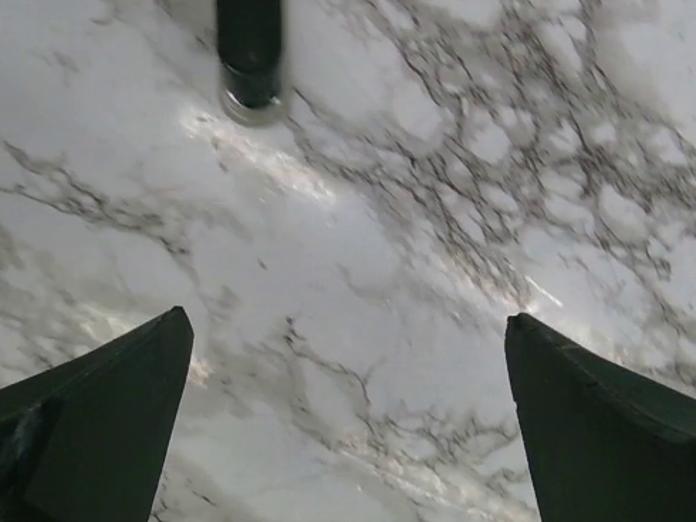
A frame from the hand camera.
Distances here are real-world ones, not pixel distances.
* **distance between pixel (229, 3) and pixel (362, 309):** 16.2cm
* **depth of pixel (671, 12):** 30.9cm
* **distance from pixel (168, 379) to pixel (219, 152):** 17.7cm
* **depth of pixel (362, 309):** 30.3cm
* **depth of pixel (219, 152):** 28.9cm
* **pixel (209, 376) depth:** 29.8cm
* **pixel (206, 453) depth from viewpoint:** 30.1cm
